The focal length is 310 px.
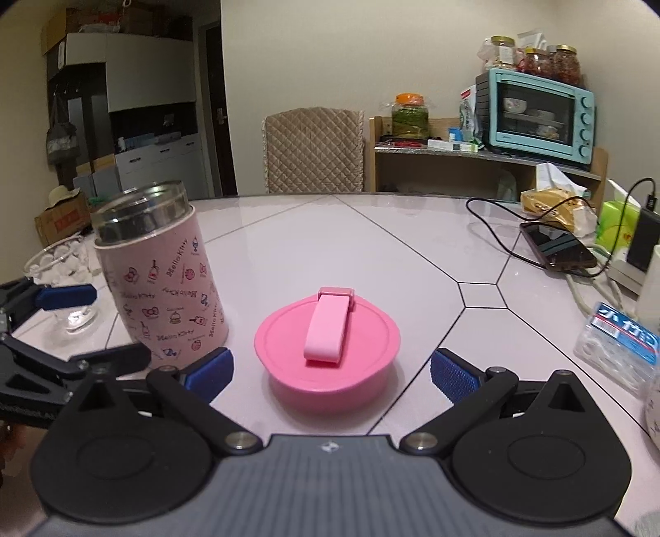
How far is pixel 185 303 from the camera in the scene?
19.6 cm

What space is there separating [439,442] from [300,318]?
0.538ft

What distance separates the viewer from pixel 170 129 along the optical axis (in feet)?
8.296

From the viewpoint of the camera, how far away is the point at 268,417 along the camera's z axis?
180 millimetres

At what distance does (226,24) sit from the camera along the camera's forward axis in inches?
42.23

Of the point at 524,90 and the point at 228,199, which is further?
the point at 524,90

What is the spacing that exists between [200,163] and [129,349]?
3.248 meters

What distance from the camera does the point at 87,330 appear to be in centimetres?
25.8

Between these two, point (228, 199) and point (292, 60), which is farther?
point (292, 60)

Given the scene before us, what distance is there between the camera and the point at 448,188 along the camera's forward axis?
1.214 m

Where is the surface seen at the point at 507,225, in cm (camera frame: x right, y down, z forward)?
(29.2, -9.0, 44.5)

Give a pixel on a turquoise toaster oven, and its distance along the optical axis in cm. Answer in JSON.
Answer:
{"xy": [536, 114], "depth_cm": 80.9}

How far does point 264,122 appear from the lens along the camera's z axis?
1172 mm

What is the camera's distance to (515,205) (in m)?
0.546

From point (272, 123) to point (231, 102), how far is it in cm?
35.9

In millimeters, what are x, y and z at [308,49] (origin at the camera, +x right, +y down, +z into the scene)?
(-101, -1027, 1091)

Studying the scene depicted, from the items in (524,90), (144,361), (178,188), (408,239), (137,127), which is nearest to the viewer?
(144,361)

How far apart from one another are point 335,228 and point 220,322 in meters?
0.264

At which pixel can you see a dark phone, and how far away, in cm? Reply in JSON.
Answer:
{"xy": [557, 248], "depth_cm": 32.1}
